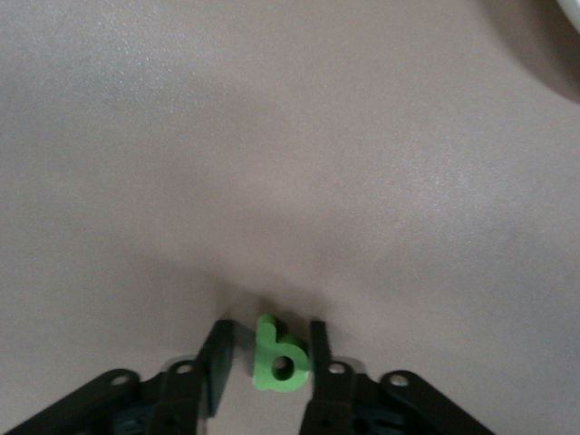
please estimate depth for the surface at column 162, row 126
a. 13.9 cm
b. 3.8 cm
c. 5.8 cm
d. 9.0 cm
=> a. 13.9 cm
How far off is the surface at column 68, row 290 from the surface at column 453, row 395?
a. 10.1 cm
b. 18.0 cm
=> b. 18.0 cm
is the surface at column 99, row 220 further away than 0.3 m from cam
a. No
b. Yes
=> a. No
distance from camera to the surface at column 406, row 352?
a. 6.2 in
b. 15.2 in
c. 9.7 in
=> a. 6.2 in
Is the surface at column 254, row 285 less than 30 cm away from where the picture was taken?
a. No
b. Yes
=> b. Yes
